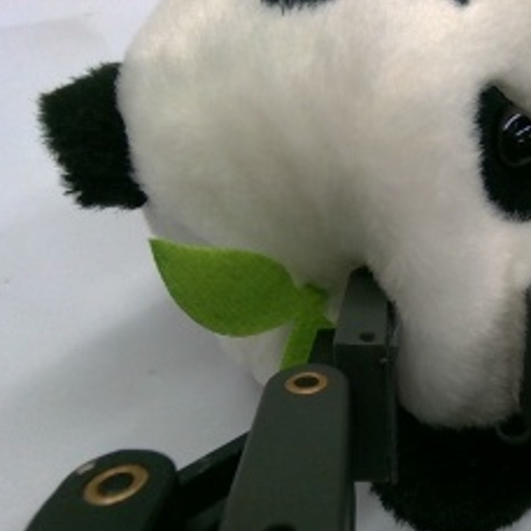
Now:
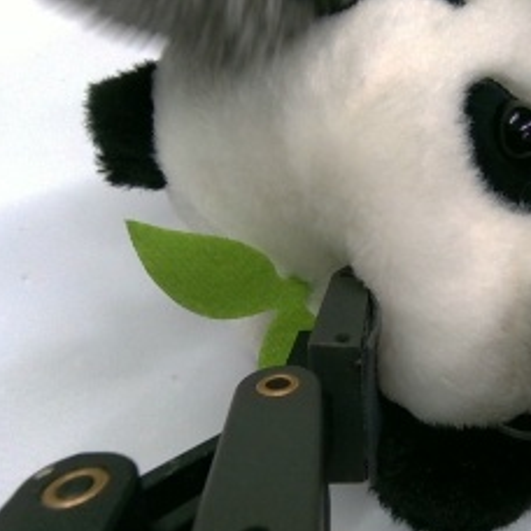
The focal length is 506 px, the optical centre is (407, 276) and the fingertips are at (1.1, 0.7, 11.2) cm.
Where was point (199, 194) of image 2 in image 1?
[194, 215]
